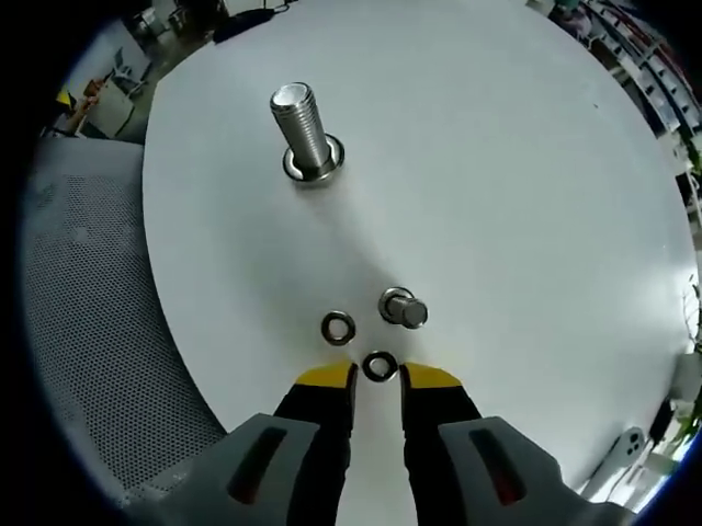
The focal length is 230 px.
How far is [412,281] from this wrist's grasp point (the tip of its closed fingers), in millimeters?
48

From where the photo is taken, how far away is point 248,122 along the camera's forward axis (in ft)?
0.48

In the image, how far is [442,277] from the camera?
12.9 cm

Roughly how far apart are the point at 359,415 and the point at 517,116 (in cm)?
26.9

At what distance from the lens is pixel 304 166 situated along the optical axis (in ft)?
0.39

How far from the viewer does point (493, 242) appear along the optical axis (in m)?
0.13

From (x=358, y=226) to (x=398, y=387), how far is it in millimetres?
98

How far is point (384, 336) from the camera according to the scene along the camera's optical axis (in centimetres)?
12.5

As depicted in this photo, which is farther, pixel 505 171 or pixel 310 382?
pixel 505 171

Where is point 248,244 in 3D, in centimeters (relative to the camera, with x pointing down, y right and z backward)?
(-1.2, -7.6, -13.3)

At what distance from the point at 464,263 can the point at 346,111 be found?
0.14 metres

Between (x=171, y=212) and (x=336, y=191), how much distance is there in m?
0.14

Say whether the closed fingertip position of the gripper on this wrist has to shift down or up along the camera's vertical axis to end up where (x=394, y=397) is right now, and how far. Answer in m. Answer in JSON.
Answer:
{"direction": "down", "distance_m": 0.023}

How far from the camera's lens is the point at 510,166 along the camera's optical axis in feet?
0.46

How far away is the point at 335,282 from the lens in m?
0.13

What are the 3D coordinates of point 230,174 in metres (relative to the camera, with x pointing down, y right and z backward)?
(-0.066, -0.101, -0.140)

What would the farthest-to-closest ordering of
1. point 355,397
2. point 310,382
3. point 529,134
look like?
point 529,134
point 355,397
point 310,382

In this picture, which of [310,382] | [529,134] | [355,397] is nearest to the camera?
[310,382]

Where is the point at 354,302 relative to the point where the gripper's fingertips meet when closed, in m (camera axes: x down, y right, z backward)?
(-0.034, -0.019, 0.000)

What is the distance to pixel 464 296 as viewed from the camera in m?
0.13

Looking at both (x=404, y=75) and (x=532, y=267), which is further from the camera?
(x=404, y=75)

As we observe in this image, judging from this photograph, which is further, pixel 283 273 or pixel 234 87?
pixel 234 87

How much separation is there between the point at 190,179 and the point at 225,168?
0.04 metres

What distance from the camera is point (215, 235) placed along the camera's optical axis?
0.13m

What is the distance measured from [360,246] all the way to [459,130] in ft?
0.38

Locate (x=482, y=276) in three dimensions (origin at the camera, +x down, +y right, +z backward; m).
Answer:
(0.008, 0.069, -0.129)

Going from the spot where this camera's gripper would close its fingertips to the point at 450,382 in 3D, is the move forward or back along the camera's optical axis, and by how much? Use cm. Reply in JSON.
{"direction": "back", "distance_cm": 4.6}
